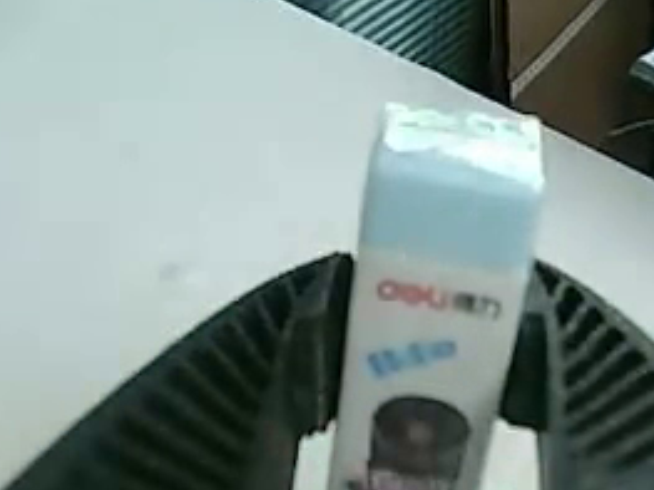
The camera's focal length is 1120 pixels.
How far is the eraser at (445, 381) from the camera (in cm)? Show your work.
True size ≈ 1.8 cm
Edge pixels: (343, 367), (501, 389)
Size in the image = sqrt((501 - 343)^2 + (389 - 367)^2) = 160 px
Distance from the camera = focal length * true size / size in the image = 1120 * 1.8 / 160 = 12.6 cm
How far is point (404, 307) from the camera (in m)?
0.124
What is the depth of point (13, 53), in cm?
65.0
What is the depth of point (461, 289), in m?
0.124
